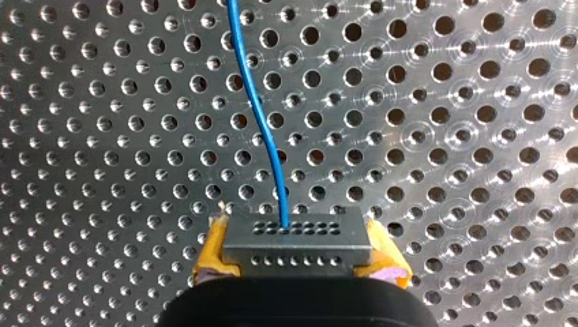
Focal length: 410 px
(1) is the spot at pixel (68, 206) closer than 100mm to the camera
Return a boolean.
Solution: false
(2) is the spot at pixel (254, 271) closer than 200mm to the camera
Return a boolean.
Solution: true
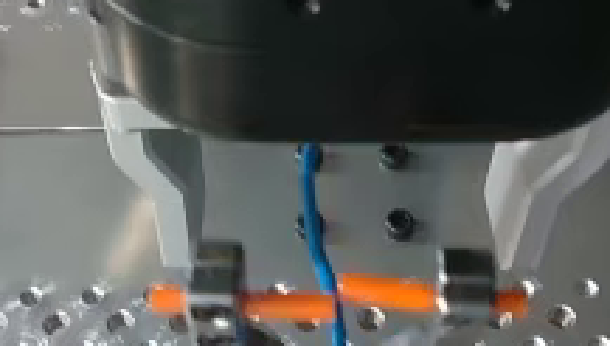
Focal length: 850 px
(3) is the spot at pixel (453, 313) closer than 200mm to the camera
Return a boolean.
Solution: true
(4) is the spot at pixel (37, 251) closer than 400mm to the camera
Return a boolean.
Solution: true
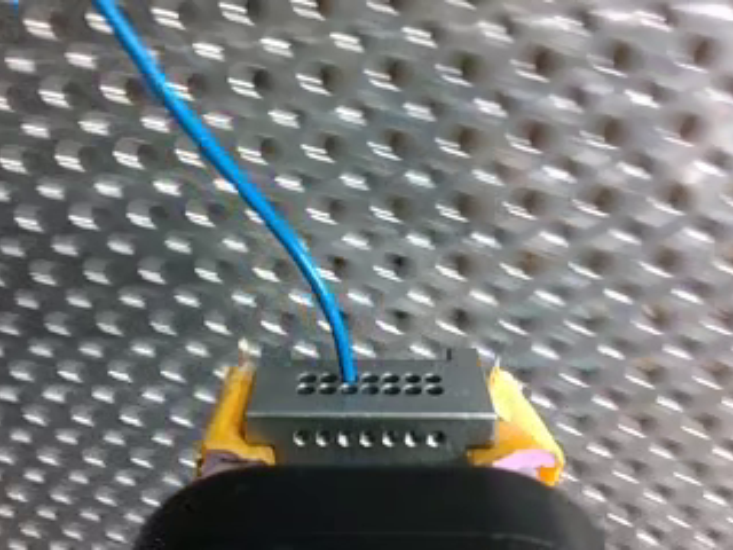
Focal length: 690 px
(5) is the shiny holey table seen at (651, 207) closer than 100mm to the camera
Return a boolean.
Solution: false
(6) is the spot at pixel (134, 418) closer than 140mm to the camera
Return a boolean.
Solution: false
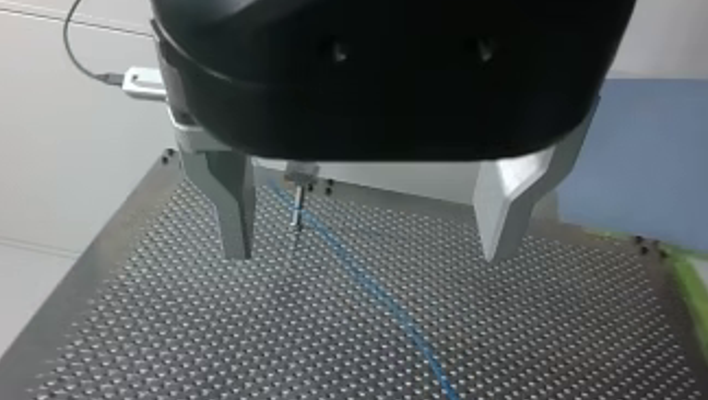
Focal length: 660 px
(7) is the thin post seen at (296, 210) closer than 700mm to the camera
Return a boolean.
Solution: false
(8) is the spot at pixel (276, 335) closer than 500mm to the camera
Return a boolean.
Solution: false
